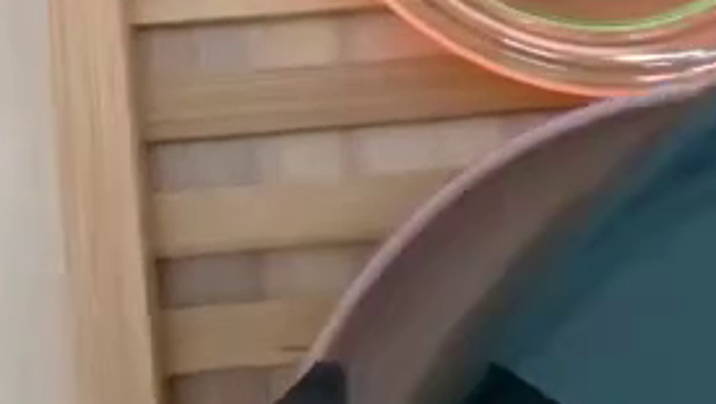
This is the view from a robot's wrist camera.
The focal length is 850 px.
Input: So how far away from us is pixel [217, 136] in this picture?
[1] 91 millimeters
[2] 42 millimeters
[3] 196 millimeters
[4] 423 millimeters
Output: 3
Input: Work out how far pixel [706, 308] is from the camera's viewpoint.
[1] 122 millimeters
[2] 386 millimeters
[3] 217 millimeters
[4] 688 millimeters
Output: 1
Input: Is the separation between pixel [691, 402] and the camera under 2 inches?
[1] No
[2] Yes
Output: 1
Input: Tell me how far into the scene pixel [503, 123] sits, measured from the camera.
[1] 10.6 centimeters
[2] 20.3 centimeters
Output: 2
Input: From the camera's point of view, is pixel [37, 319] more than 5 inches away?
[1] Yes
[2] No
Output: 1
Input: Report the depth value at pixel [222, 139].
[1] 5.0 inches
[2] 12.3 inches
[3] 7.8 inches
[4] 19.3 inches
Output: 3
